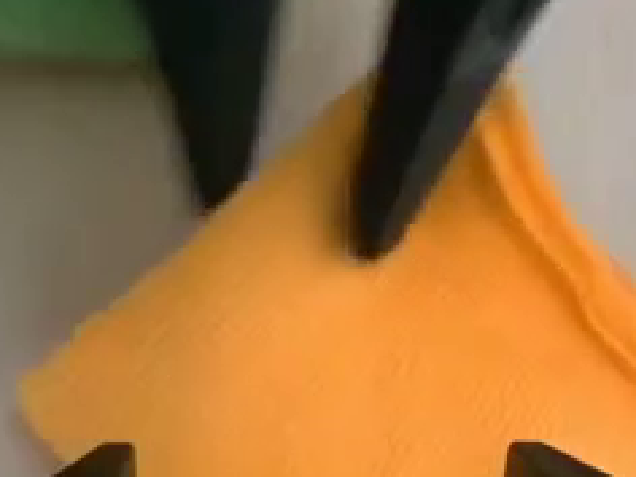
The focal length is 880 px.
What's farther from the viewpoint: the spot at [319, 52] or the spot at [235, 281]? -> The spot at [319, 52]
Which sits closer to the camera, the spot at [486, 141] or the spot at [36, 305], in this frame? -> The spot at [36, 305]
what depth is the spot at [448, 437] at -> ~16cm
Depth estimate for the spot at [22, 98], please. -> ~17cm
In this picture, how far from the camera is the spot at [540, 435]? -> ~17cm
